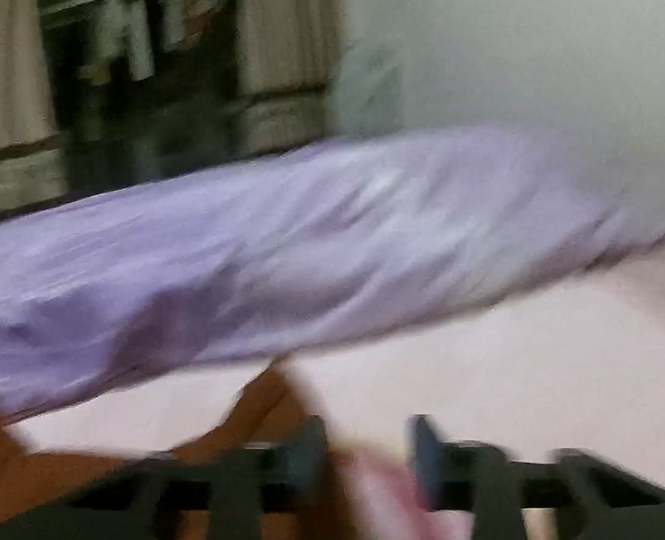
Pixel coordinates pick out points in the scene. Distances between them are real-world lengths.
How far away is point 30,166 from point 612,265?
228.0 cm

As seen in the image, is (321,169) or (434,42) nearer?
(321,169)

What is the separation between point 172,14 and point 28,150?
1258mm

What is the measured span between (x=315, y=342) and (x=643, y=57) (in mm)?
1123

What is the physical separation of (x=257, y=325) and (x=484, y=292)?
201mm

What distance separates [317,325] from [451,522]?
208mm

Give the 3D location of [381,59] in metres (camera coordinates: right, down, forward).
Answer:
(0.223, -1.051, 2.089)

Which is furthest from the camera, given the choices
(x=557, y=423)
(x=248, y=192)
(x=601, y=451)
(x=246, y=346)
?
(x=248, y=192)

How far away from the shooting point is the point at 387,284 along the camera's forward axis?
1.265ft

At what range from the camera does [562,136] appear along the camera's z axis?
4.064 ft

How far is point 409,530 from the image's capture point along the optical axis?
19.2cm

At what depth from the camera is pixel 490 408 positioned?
26.8 centimetres

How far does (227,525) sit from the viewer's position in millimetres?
62

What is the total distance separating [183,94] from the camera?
293.2cm

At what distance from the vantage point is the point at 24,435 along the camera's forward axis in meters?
0.289

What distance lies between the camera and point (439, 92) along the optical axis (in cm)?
182.3

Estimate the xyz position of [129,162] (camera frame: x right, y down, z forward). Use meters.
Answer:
(-1.432, -0.778, 2.931)

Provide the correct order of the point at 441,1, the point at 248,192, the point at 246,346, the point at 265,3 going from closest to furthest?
the point at 246,346 < the point at 248,192 < the point at 441,1 < the point at 265,3

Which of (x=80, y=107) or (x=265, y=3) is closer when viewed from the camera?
(x=265, y=3)

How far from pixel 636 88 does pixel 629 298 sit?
90.7cm

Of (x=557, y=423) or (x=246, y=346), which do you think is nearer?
(x=557, y=423)

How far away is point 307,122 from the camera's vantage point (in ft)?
7.435

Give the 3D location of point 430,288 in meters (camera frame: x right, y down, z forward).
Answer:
(0.084, 0.015, 0.388)
